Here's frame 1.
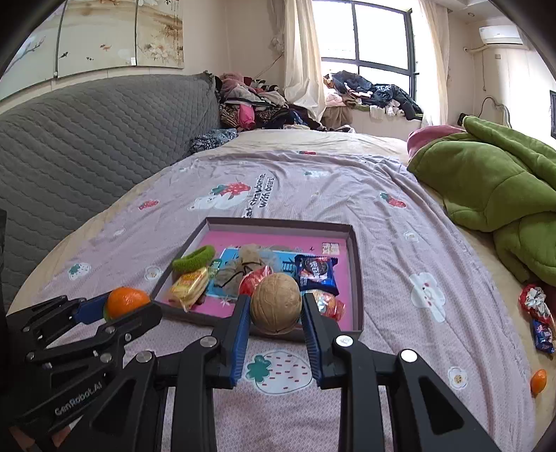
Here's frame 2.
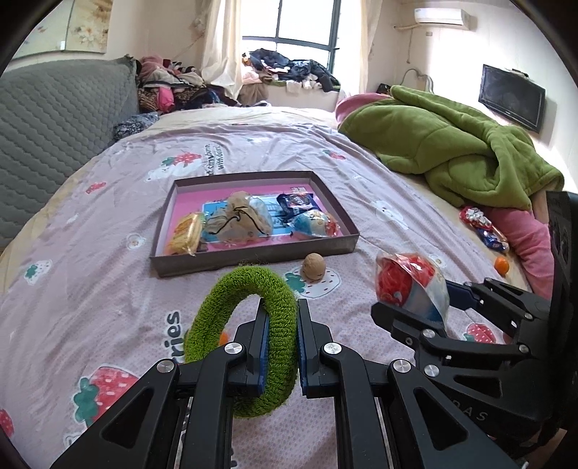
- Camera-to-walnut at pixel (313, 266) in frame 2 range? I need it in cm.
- 27.5cm
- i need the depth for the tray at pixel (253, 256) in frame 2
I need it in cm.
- 29.3cm
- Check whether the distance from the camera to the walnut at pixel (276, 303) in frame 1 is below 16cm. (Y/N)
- Y
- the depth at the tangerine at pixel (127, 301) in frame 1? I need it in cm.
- 12.1cm
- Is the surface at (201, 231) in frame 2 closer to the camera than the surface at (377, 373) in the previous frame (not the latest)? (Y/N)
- N
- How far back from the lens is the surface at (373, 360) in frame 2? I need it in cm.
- 19.9cm
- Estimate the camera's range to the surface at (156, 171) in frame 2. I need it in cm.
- 49.1cm
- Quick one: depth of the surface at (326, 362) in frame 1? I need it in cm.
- 6.7cm
